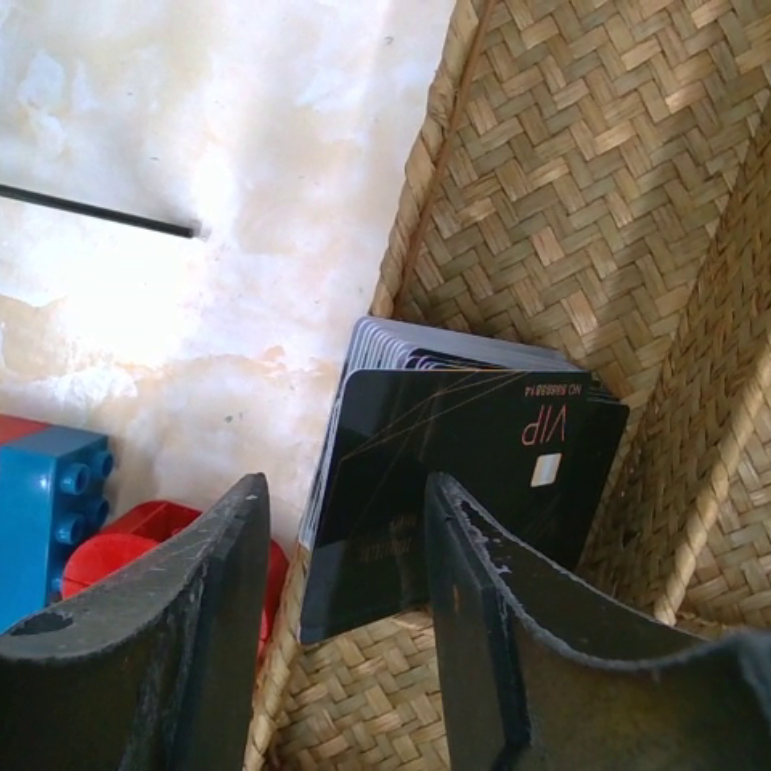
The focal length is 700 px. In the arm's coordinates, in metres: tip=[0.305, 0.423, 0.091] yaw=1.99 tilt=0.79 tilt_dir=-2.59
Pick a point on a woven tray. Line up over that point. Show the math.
Woven tray: at (722, 204)
Where the gripper would land: (346, 485)
Offset right in the picture: about 0.098 m
Offset up in the picture: about 0.069 m
Picture right, in the arm's axes = (cos(yaw), sin(yaw)) = (cos(1.99), sin(1.99)) = (-0.407, 0.913)
Picture up, in the arm's axes = (-sin(yaw), cos(yaw)) = (-0.913, -0.407)
Move = offset right * picture right + offset up * picture up = 0.098 * (-0.407, 0.913) + 0.069 * (-0.913, -0.407) = (-0.103, 0.061) m
New position = tip + move = (0.305, 0.423) + (-0.103, 0.061) = (0.202, 0.484) m
Length of the move = sqrt((-0.103)^2 + 0.061^2) = 0.120 m
Lined up before moving (within 0.02 m)? 0.120 >= 0.02, so no
